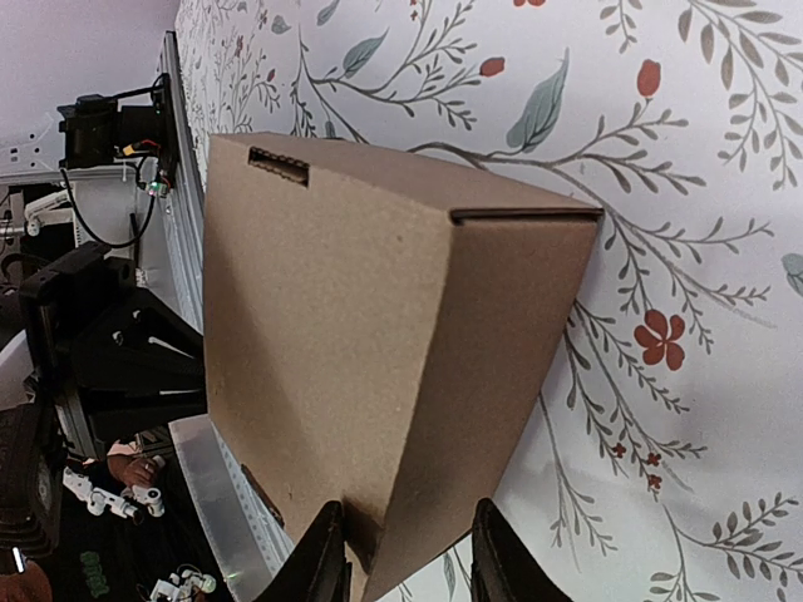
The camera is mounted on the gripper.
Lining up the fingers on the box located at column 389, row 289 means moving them 0.003 meters left and 0.060 meters up.
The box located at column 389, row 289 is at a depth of 0.068 meters.
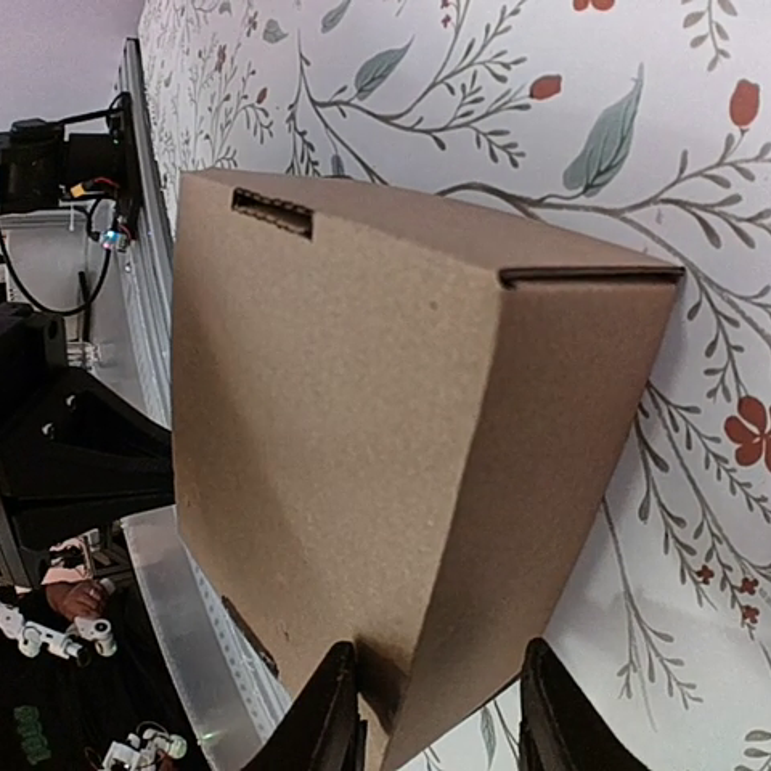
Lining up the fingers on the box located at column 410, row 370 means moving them 0.004 meters left and 0.059 meters up.
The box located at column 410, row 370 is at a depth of 0.069 meters.
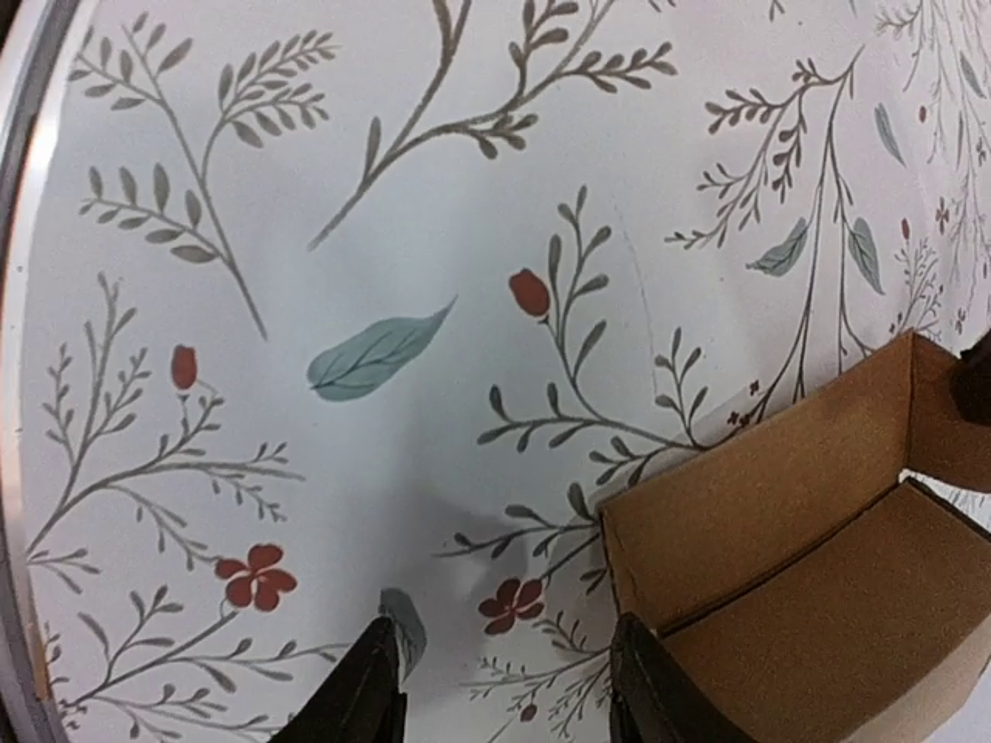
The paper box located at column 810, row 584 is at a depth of 0.128 meters.
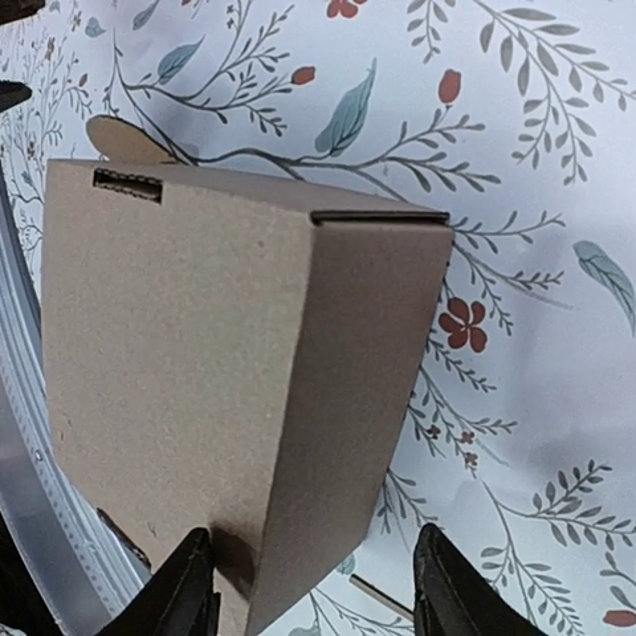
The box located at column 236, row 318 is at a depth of 0.077 meters.
